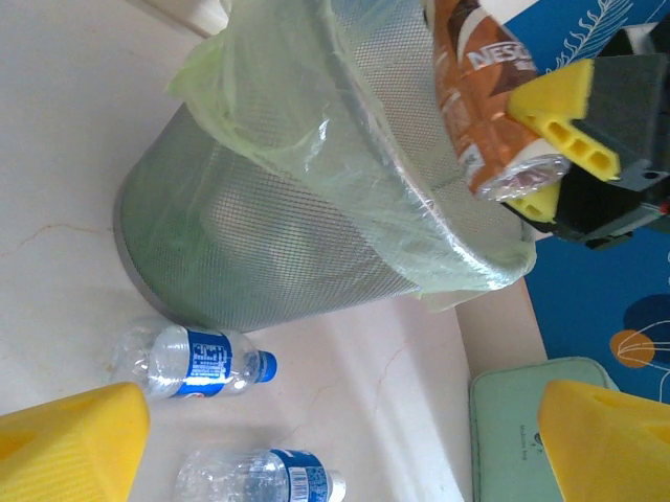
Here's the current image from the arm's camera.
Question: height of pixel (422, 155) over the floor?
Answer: 20.5 cm

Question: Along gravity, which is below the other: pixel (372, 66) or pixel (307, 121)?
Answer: pixel (372, 66)

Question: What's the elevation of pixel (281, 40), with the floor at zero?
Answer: 26.2 cm

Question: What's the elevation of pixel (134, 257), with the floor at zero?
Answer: 2.5 cm

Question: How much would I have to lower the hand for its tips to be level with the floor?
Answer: 28.9 cm

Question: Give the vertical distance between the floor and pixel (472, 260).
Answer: 27.8 cm

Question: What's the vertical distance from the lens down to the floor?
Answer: 35.5 cm

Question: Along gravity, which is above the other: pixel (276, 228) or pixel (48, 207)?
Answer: pixel (276, 228)

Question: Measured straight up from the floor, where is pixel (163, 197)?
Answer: 9.2 cm

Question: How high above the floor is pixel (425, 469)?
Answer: 0.0 cm

